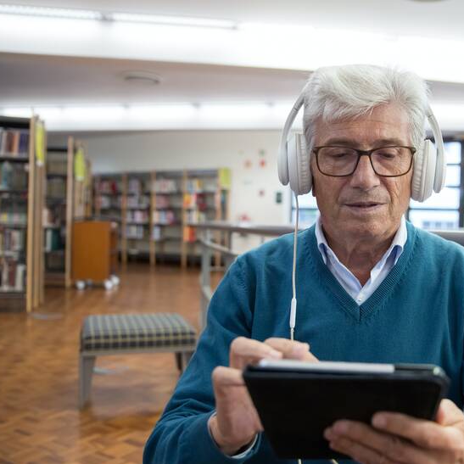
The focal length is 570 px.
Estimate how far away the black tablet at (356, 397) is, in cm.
59.9
